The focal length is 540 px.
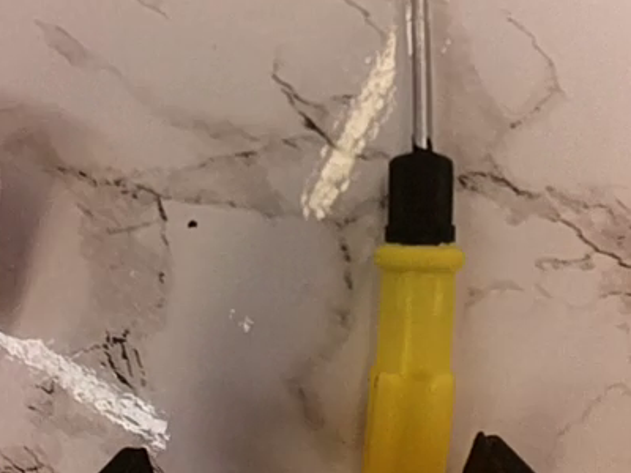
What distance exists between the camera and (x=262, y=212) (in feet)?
0.390

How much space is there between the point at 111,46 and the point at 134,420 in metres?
0.089

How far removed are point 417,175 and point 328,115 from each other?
26 mm

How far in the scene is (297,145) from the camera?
12.0 centimetres

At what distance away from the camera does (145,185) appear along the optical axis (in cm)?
11.8

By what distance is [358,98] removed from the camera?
12.0 cm

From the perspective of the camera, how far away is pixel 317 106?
120 mm

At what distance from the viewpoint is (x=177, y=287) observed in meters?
0.118

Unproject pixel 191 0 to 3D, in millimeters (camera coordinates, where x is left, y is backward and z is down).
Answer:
(30, -120, -57)

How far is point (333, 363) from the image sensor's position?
118 mm

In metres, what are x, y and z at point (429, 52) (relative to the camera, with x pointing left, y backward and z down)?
(-0.027, -0.121, -0.043)

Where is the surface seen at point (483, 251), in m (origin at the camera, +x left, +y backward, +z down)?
(-0.038, -0.120, 0.004)

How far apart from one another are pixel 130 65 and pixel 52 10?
0.094 ft

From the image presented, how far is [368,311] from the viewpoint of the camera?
0.391ft

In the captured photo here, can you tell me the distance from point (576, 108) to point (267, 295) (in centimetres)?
8.7

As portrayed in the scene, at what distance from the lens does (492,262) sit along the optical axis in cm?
12.0

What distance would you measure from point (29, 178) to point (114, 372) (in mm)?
50

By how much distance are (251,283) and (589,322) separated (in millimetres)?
81
